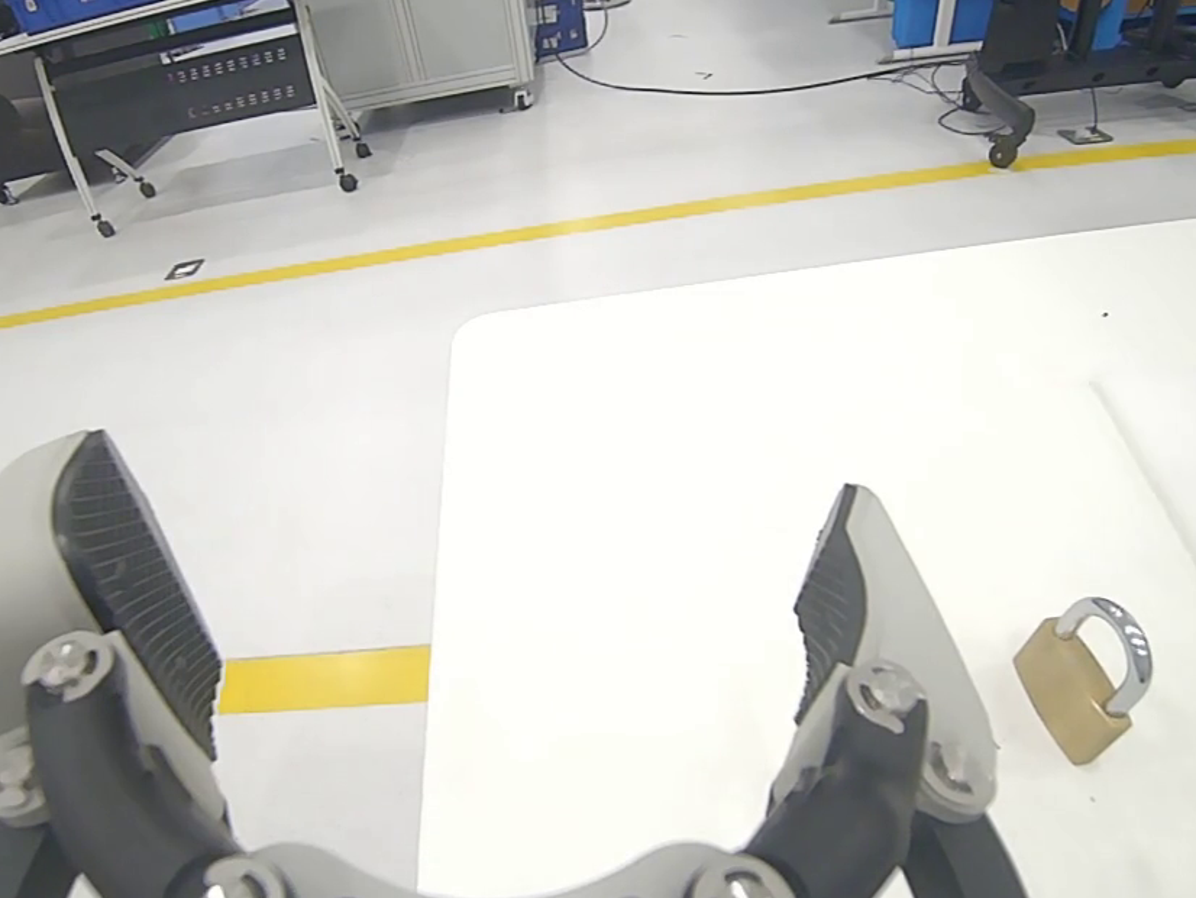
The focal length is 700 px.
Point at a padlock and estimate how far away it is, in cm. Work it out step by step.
Location: (1073, 684)
Opposite edges: (1054, 617), (1127, 730)
Size in pixels = √((1127 − 1054)² + (730 − 617)²) = 135 px
Physical size ≈ 4.4 cm
Distance from the camera = focal length × physical size / size in pixels = 700 × 4.4 / 135 = 22.8 cm
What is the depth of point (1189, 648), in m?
0.268
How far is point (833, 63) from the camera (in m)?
2.908
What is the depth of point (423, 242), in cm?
232.9
